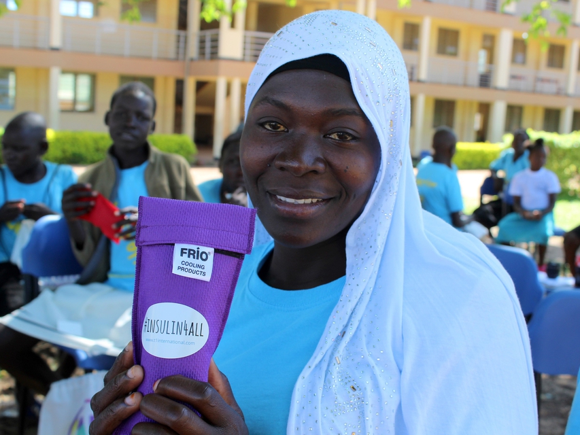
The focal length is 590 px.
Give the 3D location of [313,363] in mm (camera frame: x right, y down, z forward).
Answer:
(51, 315, 1272)

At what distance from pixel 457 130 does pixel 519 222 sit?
1910 cm

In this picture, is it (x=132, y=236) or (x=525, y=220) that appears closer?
(x=132, y=236)

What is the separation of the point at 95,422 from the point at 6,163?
3.46 meters

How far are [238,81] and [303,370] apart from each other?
18285mm

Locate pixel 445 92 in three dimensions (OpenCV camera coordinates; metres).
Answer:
(5.92, -4.79, 22.41)

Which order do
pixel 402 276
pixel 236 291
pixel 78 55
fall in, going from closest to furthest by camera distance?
pixel 402 276
pixel 236 291
pixel 78 55

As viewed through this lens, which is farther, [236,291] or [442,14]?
[442,14]

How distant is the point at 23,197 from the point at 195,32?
643 inches

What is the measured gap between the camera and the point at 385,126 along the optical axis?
1350 millimetres

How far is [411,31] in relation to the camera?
926 inches

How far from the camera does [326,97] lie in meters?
1.31

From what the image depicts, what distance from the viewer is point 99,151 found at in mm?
17092

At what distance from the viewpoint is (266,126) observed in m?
1.40

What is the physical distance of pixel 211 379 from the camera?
1.12 m

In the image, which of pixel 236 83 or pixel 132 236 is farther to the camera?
pixel 236 83

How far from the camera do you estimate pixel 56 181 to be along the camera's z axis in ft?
14.1

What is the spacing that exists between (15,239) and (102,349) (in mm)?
1446

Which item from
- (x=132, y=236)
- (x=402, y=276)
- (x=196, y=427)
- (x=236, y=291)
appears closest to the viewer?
(x=196, y=427)

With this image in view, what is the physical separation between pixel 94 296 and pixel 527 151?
23.6 feet

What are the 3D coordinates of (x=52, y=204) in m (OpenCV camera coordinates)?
(-1.68, -0.09, 4.21)

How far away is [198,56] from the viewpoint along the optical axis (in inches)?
794

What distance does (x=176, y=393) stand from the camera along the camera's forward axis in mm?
1021
